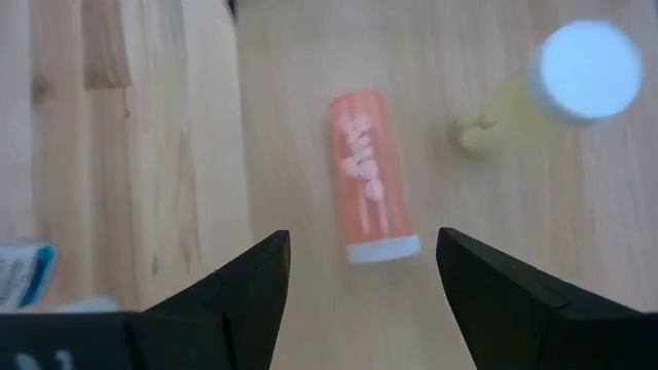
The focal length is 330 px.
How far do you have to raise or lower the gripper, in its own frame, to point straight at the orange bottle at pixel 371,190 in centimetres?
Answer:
0.5 cm up
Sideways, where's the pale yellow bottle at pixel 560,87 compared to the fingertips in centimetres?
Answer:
4.7 cm to the right
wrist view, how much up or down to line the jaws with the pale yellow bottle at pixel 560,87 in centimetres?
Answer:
5.0 cm up
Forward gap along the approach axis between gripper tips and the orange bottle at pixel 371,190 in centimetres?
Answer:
Approximately 3.5 cm
